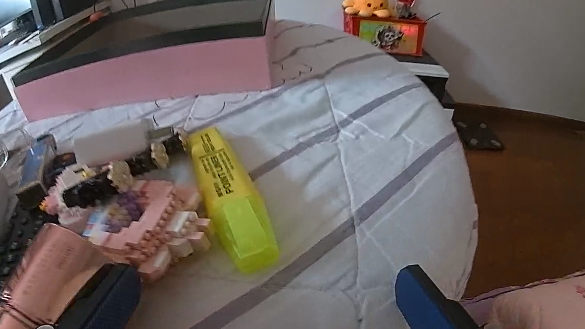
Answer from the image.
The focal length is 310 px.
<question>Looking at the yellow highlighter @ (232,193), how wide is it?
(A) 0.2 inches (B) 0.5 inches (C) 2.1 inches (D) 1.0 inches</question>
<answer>(D) 1.0 inches</answer>
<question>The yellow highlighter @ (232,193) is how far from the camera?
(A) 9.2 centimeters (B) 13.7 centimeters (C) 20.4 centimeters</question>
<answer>(B) 13.7 centimeters</answer>
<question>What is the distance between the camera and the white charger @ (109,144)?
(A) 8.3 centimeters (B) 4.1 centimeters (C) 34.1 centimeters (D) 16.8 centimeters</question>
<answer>(D) 16.8 centimeters</answer>
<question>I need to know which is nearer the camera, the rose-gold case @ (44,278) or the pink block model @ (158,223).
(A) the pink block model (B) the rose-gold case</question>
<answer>(B) the rose-gold case</answer>
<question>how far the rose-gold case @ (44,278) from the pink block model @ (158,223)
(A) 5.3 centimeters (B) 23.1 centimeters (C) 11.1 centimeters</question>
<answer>(A) 5.3 centimeters</answer>
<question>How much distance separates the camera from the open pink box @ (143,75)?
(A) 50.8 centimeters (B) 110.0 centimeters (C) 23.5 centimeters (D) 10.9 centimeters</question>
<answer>(C) 23.5 centimeters</answer>
